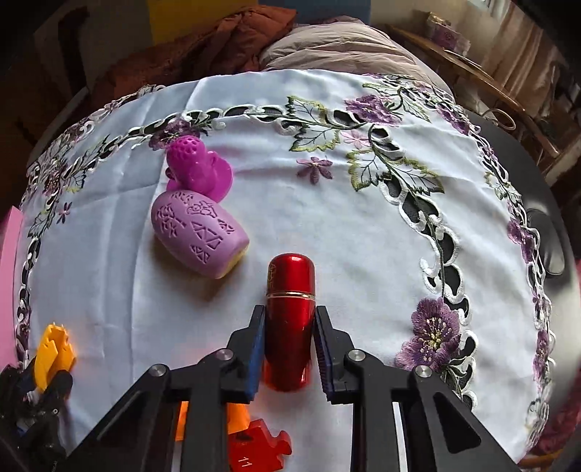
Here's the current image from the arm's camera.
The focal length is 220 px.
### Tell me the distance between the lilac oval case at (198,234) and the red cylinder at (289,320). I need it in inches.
The distance is about 2.6 inches.

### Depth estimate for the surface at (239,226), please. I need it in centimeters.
The depth is 12.9 centimeters.

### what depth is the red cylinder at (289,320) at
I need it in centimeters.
It's roughly 10.3 centimeters from the lens.

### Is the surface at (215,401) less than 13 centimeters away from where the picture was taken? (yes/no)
Yes.

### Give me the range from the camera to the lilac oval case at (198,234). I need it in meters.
About 0.116 meters.

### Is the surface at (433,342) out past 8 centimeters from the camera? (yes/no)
Yes.

